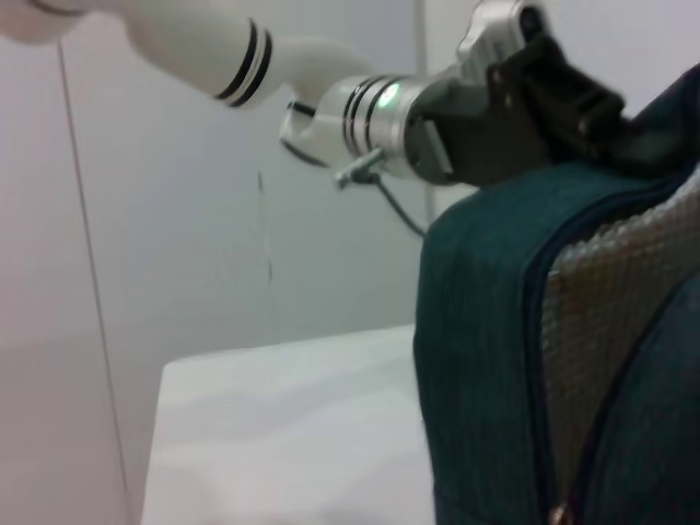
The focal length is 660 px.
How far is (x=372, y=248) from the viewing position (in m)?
1.46

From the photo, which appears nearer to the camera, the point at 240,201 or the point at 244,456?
the point at 244,456

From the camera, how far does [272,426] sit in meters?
0.59

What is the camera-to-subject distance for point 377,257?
1.47 meters

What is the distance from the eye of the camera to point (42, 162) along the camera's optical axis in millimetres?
1346

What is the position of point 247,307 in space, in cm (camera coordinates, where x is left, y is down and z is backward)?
(24.2, 9.4, -145.4)

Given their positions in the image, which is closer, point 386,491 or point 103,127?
point 386,491

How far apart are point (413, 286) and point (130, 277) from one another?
2.014ft

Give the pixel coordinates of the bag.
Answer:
[481, 327]

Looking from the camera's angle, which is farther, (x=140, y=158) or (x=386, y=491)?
(x=140, y=158)

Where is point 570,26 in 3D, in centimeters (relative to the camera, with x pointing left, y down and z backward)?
(-28.1, -31.5, -88.3)

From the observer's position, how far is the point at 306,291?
57.62 inches

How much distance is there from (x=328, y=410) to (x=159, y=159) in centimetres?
93.6

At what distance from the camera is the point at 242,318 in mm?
1456

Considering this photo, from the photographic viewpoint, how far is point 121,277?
140.9cm

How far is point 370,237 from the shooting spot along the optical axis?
4.791 ft

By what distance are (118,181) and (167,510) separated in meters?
1.03

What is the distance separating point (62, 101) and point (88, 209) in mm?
219
